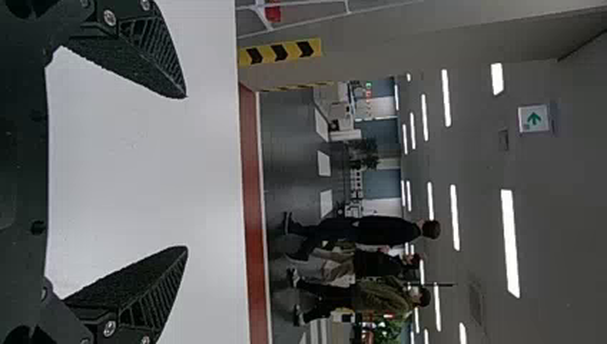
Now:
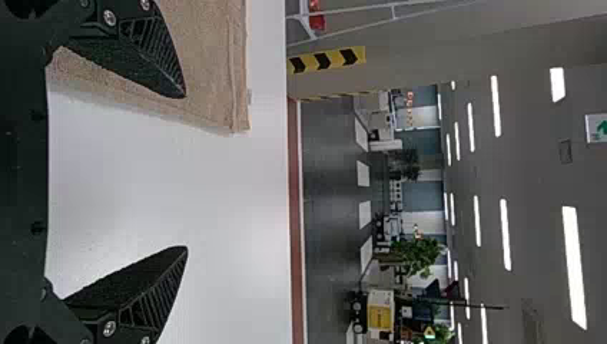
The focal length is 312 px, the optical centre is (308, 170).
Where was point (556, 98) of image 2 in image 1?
[496, 91]
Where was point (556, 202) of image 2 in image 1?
[496, 186]
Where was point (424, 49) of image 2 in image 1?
[377, 43]
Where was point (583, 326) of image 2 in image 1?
[516, 294]
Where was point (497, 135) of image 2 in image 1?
[447, 125]
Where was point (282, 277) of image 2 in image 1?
[237, 262]
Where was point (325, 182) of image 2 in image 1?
[286, 172]
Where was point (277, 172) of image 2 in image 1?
[229, 164]
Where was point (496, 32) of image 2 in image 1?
[441, 29]
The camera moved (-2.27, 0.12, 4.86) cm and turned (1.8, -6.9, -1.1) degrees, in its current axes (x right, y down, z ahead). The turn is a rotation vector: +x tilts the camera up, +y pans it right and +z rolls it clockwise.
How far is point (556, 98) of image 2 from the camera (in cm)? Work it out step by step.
Match in image 1: (496, 91)
Lens distortion: small
Corrected for the turn = (496, 91) rotated by (-1.8, 6.9, 1.1) degrees = (551, 99)
Parallax in x = 551 - 556 = -5 px, too small to triangulate
Depth: about 346.2 cm
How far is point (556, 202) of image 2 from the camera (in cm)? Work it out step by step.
Match in image 1: (496, 186)
Lens distortion: small
Corrected for the turn = (496, 186) rotated by (-1.8, 6.9, 1.1) degrees = (552, 202)
Parallax in x = 552 - 556 = -4 px, too small to triangulate
Depth: about 368.0 cm
